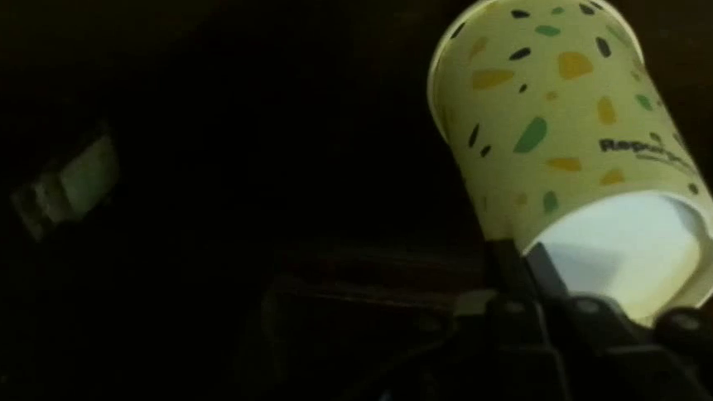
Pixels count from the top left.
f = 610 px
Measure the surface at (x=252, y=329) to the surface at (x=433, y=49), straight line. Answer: Approximately 20.0 cm.
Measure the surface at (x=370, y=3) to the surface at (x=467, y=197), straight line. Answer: Approximately 11.3 cm.
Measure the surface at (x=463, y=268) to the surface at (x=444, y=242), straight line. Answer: Approximately 2.0 cm.
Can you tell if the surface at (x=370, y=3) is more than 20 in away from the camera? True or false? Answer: False.
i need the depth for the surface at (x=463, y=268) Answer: Approximately 34.7 cm.
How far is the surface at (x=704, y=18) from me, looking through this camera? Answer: Approximately 24.1 cm.
